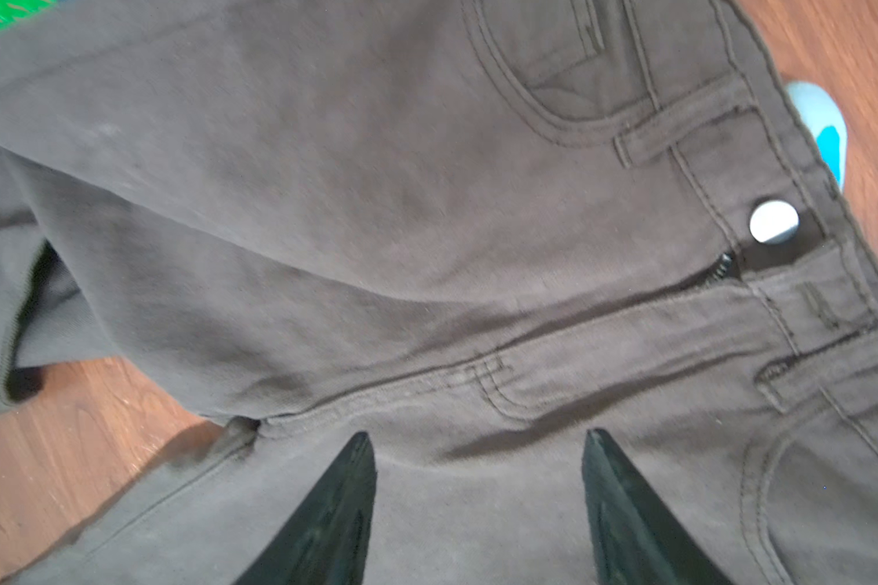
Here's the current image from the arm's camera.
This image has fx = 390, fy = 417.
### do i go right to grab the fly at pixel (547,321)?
yes

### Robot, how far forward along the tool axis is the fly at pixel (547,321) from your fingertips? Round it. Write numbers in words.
four inches

